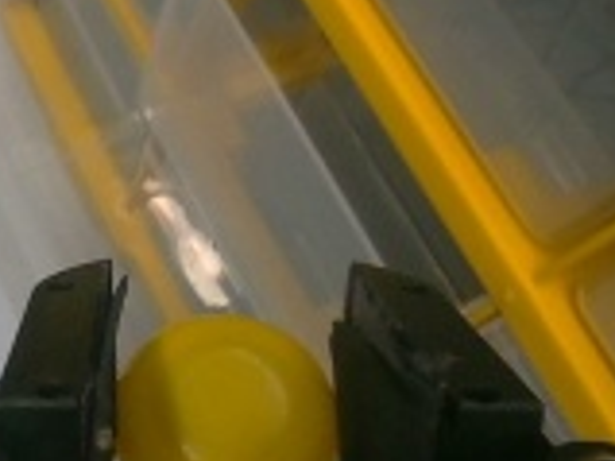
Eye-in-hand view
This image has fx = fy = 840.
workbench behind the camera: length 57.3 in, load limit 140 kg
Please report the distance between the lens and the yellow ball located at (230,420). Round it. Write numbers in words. Eight centimetres
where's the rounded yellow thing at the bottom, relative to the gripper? between the black jaws
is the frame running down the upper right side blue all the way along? No, that frame is yellow.
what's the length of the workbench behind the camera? 57.3 in
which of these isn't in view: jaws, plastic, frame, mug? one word Mug
